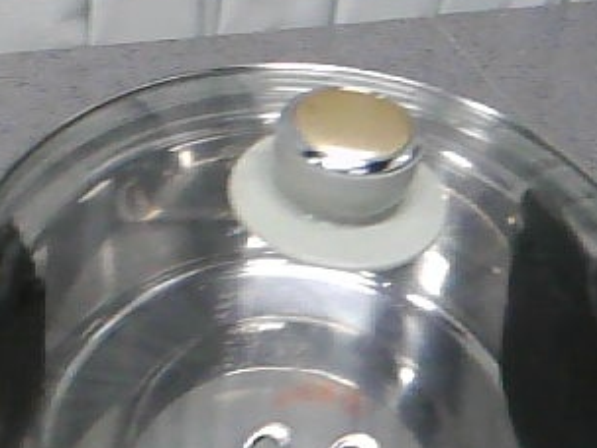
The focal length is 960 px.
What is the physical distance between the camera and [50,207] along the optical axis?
35.0 centimetres

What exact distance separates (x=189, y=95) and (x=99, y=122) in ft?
0.14

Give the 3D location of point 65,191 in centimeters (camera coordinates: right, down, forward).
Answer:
(-8.6, -1.2, 35.7)

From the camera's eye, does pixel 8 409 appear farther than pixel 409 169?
No

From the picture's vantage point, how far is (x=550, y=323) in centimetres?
10.7

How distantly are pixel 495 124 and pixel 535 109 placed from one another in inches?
11.45

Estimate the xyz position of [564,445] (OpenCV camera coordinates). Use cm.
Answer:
(2.7, 2.2, 10.1)

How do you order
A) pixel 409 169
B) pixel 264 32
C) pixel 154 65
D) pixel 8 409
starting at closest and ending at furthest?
pixel 8 409
pixel 409 169
pixel 154 65
pixel 264 32

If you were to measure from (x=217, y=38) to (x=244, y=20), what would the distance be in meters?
0.03

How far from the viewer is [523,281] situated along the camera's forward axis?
115mm

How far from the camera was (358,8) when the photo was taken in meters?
0.74

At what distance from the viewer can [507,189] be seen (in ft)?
1.28

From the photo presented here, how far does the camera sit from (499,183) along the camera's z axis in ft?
1.29

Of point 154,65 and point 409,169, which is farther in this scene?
point 154,65

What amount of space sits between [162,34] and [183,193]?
12.65 inches

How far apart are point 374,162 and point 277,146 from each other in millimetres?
32

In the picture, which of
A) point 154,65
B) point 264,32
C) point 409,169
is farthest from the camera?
point 264,32

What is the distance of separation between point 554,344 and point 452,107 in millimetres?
307

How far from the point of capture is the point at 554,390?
104 millimetres

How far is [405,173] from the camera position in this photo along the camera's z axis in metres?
0.29

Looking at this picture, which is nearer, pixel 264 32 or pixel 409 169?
pixel 409 169

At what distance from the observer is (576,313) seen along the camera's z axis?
0.333 ft

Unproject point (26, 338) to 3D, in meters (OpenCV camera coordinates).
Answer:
(-0.029, 0.012, 0.107)
